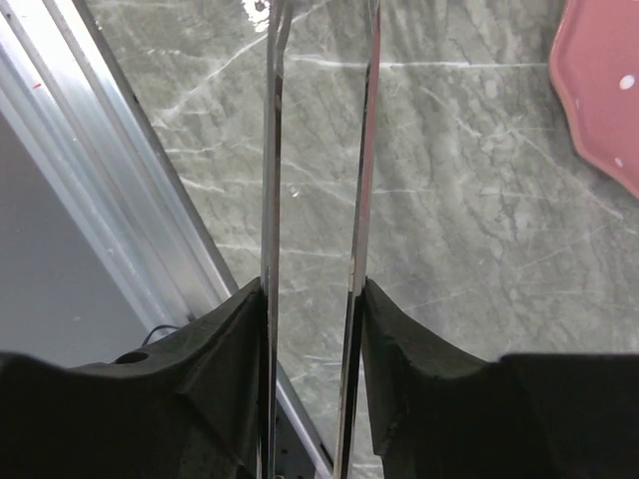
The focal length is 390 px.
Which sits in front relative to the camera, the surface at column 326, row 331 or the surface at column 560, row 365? surface at column 560, row 365
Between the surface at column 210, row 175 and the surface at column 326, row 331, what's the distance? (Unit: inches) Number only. 5.9
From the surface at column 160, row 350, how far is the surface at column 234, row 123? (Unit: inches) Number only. 7.7
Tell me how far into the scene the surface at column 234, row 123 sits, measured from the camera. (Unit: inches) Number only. 9.8
